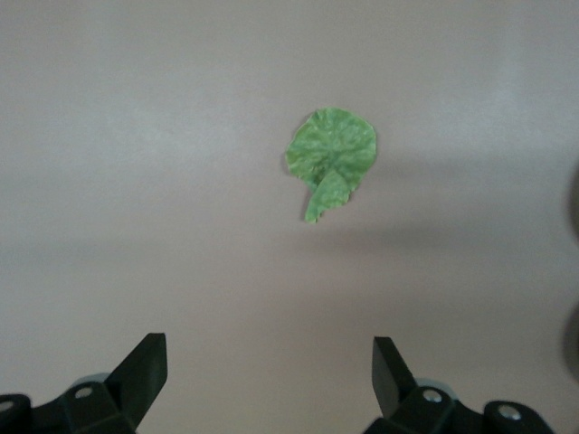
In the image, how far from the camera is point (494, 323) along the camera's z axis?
0.502m

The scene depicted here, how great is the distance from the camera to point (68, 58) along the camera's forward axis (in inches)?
17.12

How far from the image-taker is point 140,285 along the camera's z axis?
1.603 ft

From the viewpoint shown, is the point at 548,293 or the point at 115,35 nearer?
the point at 115,35

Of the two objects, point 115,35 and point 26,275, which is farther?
point 26,275

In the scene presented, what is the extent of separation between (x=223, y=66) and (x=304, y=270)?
286 millimetres

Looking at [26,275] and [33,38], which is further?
[26,275]

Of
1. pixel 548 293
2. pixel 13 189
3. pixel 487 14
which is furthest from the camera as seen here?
pixel 548 293

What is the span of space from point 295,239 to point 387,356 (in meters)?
0.350

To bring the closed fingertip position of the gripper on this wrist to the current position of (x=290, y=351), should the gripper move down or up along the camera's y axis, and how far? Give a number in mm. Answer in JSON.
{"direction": "down", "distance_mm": 127}

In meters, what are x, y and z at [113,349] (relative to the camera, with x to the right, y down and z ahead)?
(-0.260, 0.187, 0.506)

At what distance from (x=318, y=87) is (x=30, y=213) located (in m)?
0.421

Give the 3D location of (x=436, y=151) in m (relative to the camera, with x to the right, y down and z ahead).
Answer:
(0.189, -0.091, 0.458)

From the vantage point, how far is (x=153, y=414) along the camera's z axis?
20.69 inches

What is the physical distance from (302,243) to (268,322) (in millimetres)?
125

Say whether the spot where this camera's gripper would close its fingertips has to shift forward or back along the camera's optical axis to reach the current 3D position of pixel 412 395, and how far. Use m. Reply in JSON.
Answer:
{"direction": "back", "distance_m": 0.057}

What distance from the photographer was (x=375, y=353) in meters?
0.144

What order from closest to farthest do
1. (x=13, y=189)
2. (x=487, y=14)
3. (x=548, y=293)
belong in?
(x=487, y=14) < (x=13, y=189) < (x=548, y=293)

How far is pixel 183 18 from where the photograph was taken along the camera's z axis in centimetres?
42.8

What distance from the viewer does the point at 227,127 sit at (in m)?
0.452

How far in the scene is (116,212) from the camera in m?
0.470

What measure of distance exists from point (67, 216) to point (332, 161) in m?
0.363

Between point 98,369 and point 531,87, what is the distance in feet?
2.335

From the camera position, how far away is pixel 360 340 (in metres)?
0.505

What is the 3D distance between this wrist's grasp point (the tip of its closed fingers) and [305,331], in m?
0.353

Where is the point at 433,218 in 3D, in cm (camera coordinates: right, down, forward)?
(19.2, -0.3, 47.4)

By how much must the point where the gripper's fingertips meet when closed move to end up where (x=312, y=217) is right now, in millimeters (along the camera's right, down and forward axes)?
(37, -67, 299)
